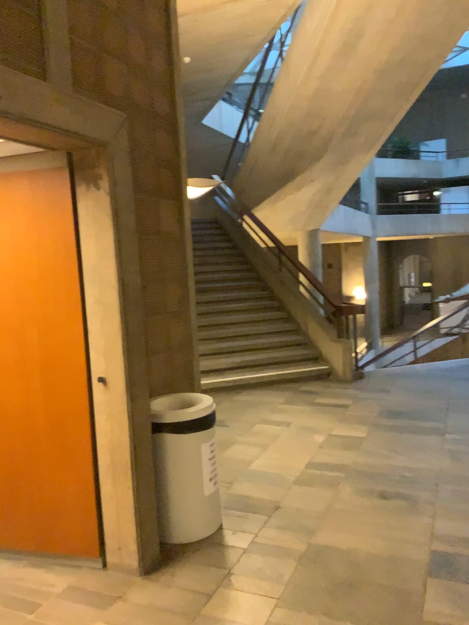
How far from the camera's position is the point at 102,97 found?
9.52ft

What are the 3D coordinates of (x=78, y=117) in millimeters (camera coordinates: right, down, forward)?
(-667, -810, 2246)

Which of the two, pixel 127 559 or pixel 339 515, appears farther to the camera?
pixel 339 515

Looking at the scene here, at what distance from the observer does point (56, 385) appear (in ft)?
8.66

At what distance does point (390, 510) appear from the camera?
3.06 m

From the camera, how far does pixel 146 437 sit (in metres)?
2.62

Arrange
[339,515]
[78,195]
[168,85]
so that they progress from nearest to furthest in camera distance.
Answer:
[78,195] → [339,515] → [168,85]

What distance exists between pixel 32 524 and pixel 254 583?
1205 mm

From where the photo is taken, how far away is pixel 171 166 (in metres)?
3.57

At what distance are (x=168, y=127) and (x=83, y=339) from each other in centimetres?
171

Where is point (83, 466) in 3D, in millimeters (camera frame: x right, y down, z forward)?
(-760, 812, 2641)

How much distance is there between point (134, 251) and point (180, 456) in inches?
45.2

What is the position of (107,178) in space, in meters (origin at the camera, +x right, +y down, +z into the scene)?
(-0.59, -0.59, 2.44)

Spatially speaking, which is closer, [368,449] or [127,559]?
[127,559]

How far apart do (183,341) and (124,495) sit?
128cm

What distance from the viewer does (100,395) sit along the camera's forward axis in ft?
8.48

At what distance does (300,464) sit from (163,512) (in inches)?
50.9

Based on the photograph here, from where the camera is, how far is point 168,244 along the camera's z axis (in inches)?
141

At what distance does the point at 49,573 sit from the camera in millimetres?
2629

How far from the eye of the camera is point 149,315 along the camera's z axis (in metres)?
3.57

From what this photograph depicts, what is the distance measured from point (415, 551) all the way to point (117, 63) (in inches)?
123

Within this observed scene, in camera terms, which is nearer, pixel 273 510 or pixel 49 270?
pixel 49 270

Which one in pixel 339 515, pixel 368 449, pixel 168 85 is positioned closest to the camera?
pixel 339 515
